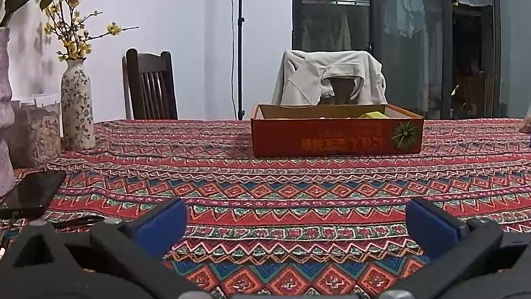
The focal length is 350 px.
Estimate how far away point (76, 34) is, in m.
0.616
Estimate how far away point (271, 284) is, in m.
0.250
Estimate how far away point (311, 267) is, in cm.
27.3
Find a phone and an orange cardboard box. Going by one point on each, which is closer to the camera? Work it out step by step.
Phone: at (32, 194), depth: about 35.3 cm
Orange cardboard box: at (283, 131), depth: about 61.6 cm
Compare the depths: 35.3 < 61.6
Closer to the camera: phone
